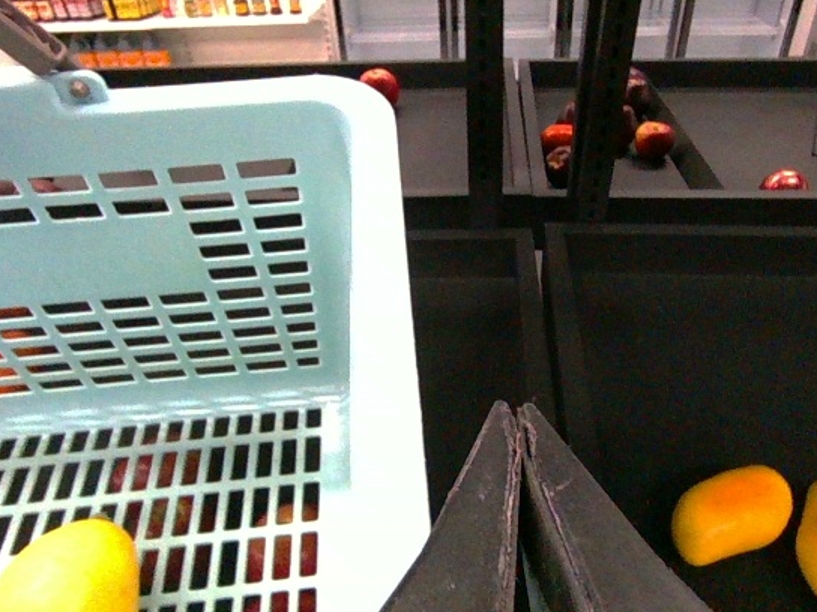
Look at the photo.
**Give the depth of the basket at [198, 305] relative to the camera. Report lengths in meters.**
Approximately 0.322 m

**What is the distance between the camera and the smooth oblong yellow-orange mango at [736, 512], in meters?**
Approximately 0.500 m

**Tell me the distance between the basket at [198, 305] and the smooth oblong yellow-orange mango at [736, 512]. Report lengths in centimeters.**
Approximately 45.1 cm

